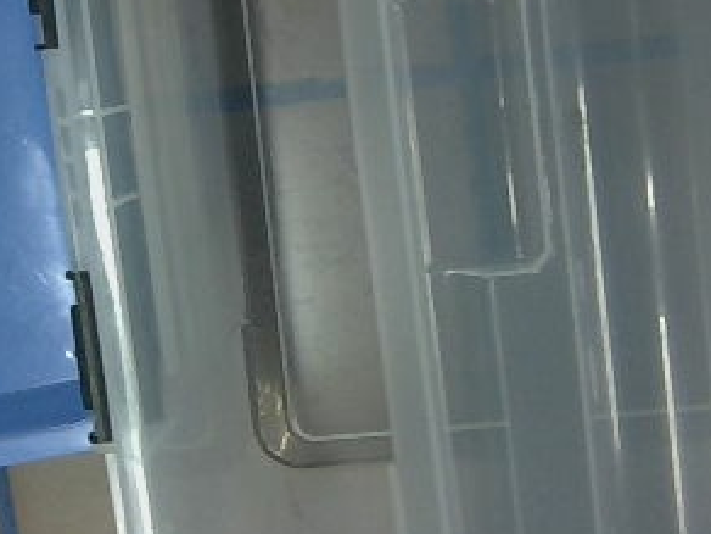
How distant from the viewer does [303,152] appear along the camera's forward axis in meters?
0.480

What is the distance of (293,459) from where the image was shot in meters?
0.502

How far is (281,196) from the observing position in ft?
1.574

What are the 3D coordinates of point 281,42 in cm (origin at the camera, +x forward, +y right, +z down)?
(47.3, -3.1, -9.5)

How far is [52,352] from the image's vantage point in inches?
20.25

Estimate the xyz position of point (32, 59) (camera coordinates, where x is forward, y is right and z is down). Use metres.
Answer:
(0.484, -0.143, -0.091)

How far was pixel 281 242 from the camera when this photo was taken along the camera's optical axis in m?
0.483

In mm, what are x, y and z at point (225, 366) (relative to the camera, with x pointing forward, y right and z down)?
(437, -50, 38)

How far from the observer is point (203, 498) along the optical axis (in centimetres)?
38.1

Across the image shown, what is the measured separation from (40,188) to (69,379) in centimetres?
8.9

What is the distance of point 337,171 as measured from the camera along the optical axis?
0.485 metres

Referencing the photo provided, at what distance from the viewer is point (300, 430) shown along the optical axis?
1.650 feet

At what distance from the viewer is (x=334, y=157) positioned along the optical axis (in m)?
0.484
